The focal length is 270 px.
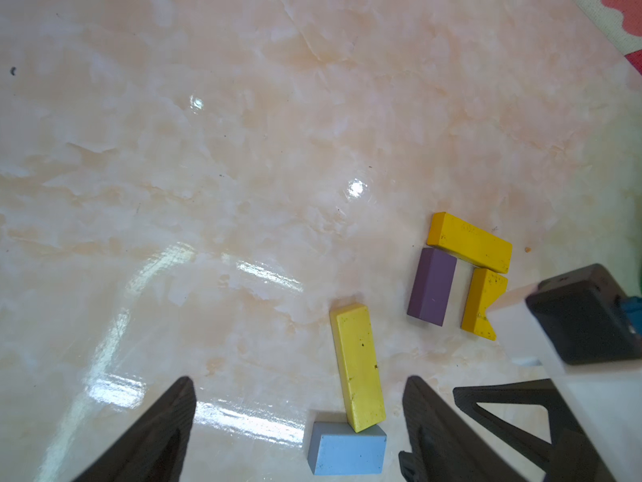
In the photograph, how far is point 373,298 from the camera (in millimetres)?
240

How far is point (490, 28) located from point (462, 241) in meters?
0.23

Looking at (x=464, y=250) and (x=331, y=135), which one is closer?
(x=331, y=135)

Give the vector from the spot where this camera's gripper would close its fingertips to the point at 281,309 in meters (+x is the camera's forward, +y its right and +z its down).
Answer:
(0.112, -0.025, 0.001)

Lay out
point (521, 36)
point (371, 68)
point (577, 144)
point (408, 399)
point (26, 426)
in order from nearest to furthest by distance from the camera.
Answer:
point (408, 399) → point (26, 426) → point (371, 68) → point (521, 36) → point (577, 144)

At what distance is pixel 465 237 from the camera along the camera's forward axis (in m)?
0.26

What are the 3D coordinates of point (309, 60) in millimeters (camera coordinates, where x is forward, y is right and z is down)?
(220, -11, -139)

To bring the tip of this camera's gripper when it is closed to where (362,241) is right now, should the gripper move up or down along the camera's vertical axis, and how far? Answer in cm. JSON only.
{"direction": "up", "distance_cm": 4.9}

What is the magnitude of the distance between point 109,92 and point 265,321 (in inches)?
7.11

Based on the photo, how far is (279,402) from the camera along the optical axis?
0.677ft

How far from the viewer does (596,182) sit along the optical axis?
14.41 inches

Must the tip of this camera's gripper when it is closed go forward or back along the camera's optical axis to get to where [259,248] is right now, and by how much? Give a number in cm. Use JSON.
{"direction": "forward", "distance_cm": 10.6}

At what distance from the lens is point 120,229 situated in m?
0.17

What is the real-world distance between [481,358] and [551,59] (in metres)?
0.34

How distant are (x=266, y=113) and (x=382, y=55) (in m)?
0.12

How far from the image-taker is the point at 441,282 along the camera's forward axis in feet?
0.82

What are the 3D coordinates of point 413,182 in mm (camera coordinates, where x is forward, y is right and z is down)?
(258, 86, -51)

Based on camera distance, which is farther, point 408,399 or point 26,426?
point 26,426

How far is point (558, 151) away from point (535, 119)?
0.05 m

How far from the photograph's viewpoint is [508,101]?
309 mm

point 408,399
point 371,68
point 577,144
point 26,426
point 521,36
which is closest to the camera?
point 408,399

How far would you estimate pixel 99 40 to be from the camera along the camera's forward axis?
164 millimetres

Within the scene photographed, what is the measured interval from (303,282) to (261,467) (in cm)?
13.3

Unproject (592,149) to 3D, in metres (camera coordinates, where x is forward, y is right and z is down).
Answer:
(0.364, 0.342, -0.108)

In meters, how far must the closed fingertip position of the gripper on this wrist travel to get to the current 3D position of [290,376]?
0.13

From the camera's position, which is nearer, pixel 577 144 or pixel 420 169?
pixel 420 169

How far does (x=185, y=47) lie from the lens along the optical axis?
18.4 centimetres
